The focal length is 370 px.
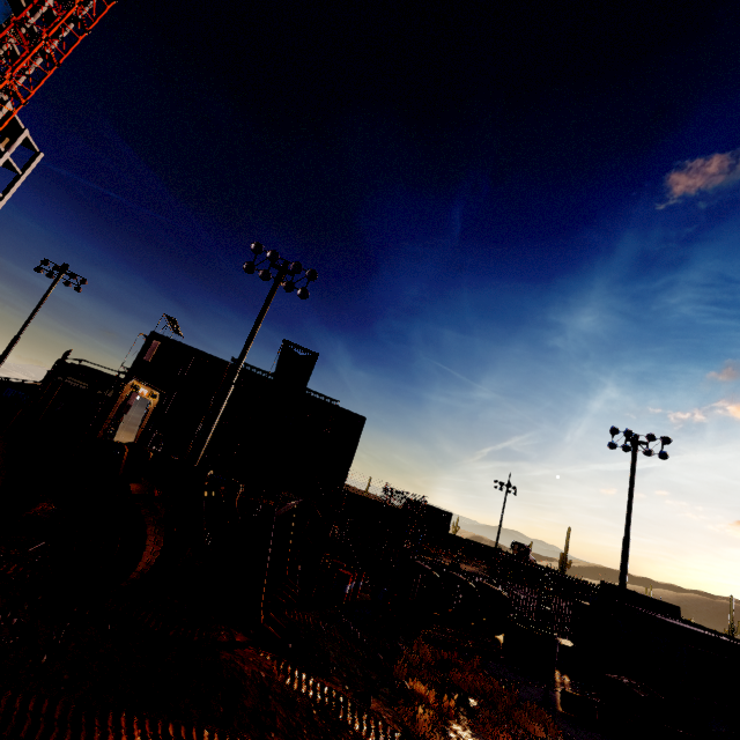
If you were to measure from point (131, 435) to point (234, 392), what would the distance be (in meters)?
33.2

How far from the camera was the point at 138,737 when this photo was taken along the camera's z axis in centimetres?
443

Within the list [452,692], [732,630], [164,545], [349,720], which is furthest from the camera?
[732,630]

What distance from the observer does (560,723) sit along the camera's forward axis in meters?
8.97

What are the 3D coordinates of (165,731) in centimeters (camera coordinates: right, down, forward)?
(-257, 456, 467)

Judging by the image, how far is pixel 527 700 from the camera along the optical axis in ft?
31.8

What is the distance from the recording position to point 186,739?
4625mm

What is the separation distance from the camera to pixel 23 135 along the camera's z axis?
4631 cm

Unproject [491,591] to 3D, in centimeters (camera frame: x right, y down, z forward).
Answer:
(507, 920, 1538)

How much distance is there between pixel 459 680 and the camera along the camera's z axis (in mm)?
9375

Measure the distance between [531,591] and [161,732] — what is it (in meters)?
45.5

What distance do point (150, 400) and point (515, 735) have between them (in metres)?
11.6

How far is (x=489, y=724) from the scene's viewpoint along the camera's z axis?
7.69 meters

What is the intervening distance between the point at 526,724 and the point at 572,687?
219 inches

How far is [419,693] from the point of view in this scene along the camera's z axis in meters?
7.62

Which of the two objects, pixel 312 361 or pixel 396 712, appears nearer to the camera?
pixel 396 712

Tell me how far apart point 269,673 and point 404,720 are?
8.53ft

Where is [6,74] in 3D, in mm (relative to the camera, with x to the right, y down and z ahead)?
(-28839, -23429, 29344)

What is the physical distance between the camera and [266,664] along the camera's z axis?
262 inches

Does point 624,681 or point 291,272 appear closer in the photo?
point 624,681

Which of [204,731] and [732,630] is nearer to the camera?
[204,731]

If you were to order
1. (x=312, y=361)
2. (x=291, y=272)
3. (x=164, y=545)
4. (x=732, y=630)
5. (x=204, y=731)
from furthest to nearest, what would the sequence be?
(x=732, y=630)
(x=312, y=361)
(x=291, y=272)
(x=164, y=545)
(x=204, y=731)

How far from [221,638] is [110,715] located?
8.88 feet
